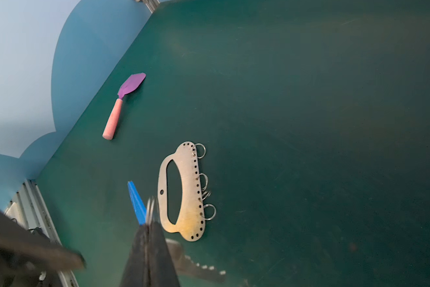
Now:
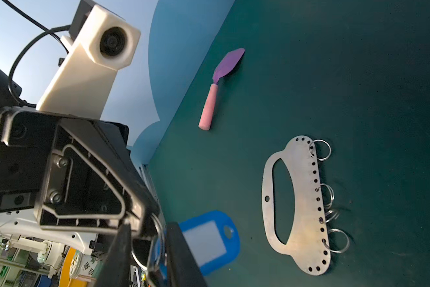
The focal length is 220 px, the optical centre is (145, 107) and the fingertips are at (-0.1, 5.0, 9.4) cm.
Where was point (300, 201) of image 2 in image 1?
[185, 189]
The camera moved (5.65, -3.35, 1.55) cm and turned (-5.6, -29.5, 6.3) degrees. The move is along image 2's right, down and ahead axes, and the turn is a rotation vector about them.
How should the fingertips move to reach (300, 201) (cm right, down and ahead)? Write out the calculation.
Same point in image 1: (185, 189)
Lens distortion: small
Corrected for the turn = (185, 189) rotated by (5.6, 29.5, -6.3) degrees = (335, 171)
Shift in x = 335 - 300 = 35 px
Pixels from centre = 335 - 145 = 190 px
Depth = (focal length * move right - pixels from centre * move ahead) / shift = (220 * 5.65 - 190 * 1.55) / 35 = (1243 - 294.5) / 35 = 948.5 / 35 = 27.1 cm
Right of the camera ~ 19.1 cm
Down from the camera ~ 10.8 cm
From the fingertips = (right, down, depth) - fingertips = (19.1, 10.8, 27.1) - (-0.1, 5.0, 9.4) = (19.2, 5.8, 17.7) cm
Is that point where the fingertips would close? no
